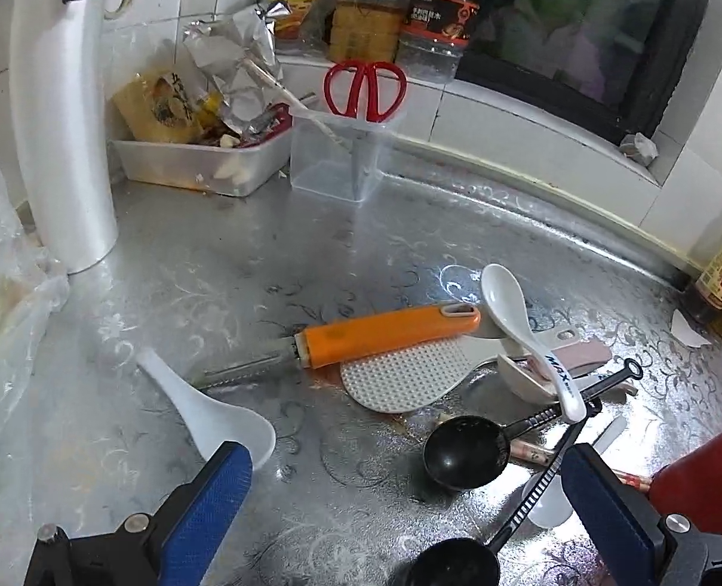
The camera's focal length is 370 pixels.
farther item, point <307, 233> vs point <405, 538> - point <307, 233>
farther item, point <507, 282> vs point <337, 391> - point <507, 282>
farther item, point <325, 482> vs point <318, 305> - point <318, 305>
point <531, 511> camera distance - 0.155 m
